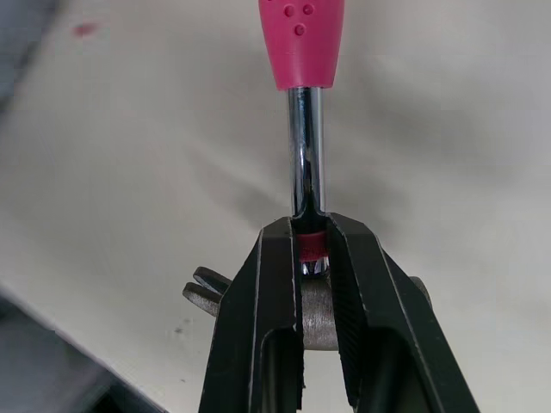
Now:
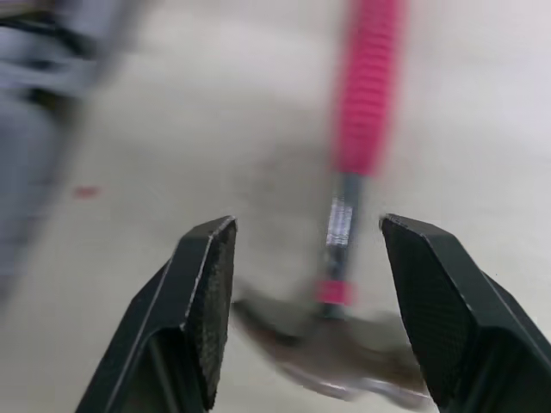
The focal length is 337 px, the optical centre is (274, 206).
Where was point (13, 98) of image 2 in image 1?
out of view
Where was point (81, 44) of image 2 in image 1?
out of view
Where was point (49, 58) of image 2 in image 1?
out of view
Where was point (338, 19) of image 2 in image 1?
out of view
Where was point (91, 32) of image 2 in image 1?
out of view
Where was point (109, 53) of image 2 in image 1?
out of view
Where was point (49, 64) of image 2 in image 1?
out of view
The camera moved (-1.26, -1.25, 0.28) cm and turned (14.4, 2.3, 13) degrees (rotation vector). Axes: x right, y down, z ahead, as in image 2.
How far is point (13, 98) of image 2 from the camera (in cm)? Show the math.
Same point in image 1: out of view, so can't triangulate
Depth by eye ≈ 13.6 cm
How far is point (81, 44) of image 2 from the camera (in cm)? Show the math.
Same point in image 1: out of view, so can't triangulate
Depth by eye ≈ 13.8 cm
